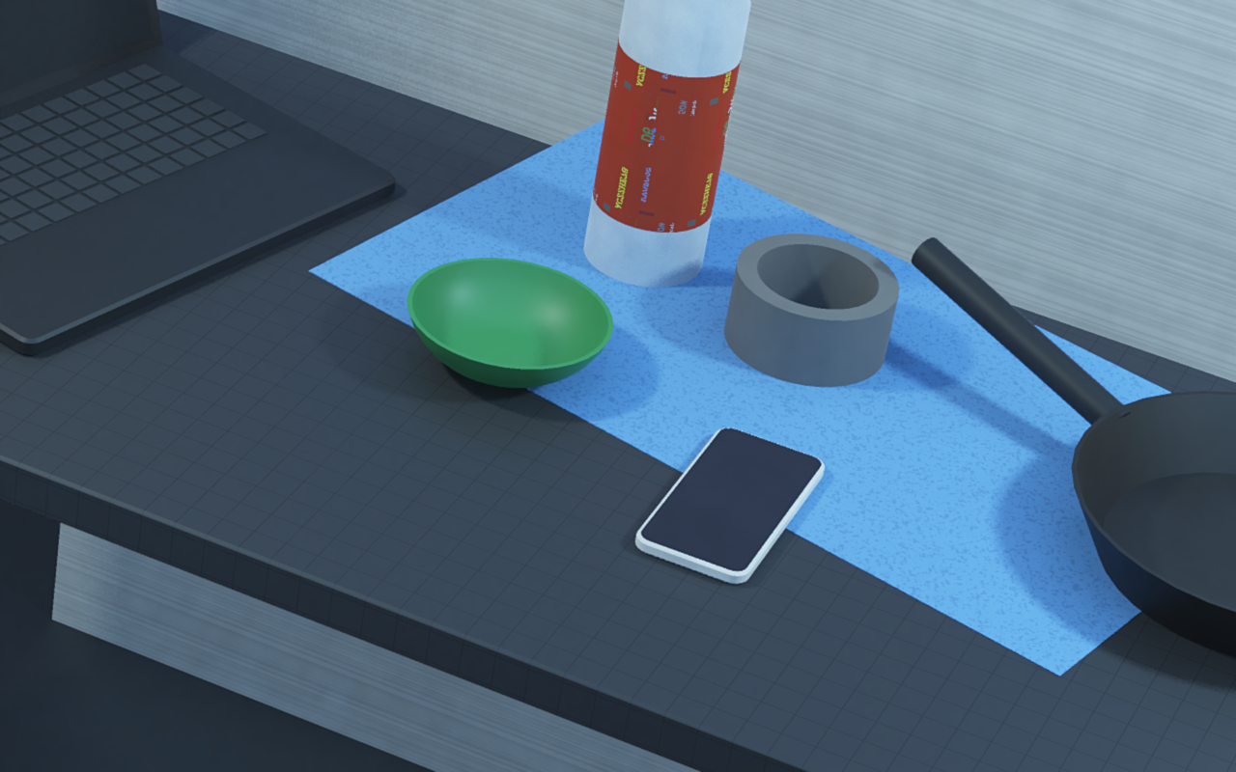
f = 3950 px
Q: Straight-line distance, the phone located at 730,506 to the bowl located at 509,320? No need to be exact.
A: 0.2m
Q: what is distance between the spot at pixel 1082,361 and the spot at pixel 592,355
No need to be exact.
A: 0.3m
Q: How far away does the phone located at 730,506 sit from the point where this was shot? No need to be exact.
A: 2.3m
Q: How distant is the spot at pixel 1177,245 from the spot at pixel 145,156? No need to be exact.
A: 0.8m
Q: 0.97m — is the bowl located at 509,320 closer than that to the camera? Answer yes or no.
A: No
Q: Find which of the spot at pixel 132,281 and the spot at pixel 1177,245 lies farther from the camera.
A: The spot at pixel 1177,245
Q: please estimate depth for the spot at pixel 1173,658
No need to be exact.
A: 2.2m
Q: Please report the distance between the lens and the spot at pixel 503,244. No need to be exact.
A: 2.5m
